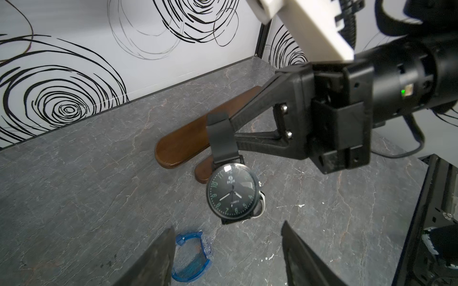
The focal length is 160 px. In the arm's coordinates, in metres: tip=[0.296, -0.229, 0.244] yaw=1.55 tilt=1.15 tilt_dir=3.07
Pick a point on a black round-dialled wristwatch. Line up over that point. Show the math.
Black round-dialled wristwatch: pixel (231, 193)
Where the gripper would land: (211, 266)
Gap right in the picture ≈ 0.003 m
Gap up in the picture ≈ 0.025 m
Picture right, in the arm's axes = (cos(yaw), sin(yaw)) = (cos(1.55), sin(1.55)) = (0.021, 1.000)
Picture up, in the arm's axes = (-sin(yaw), cos(yaw)) = (-1.000, 0.021)
Move = gap right × picture right + gap up × picture up = 0.003 × (0.021, 1.000) + 0.025 × (-1.000, 0.021) = (-0.025, 0.004) m
Goal = tip + move = (0.296, -0.229) + (-0.025, 0.004) = (0.271, -0.225) m
Distance to move = √((-0.025)² + 0.004²) = 0.025 m
Lined up already (within 0.02 m)? 0.025 ≥ 0.02, so no
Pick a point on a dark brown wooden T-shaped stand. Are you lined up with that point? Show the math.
Dark brown wooden T-shaped stand: pixel (183, 146)
Where the gripper would land: (211, 266)
Gap right in the picture ≈ -0.056 m
Gap up in the picture ≈ 0.127 m
Picture right, in the arm's axes = (cos(yaw), sin(yaw)) = (cos(1.55), sin(1.55)) = (0.021, 1.000)
Picture up, in the arm's axes = (-sin(yaw), cos(yaw)) = (-1.000, 0.021)
Move = gap right × picture right + gap up × picture up = -0.056 × (0.021, 1.000) + 0.127 × (-1.000, 0.021) = (-0.128, -0.053) m
Goal = tip + move = (0.296, -0.229) + (-0.128, -0.053) = (0.168, -0.282) m
Distance to move = √((-0.128)² + (-0.053)²) = 0.139 m
Lined up (within 0.02 m)? 0.139 ≥ 0.02, so no
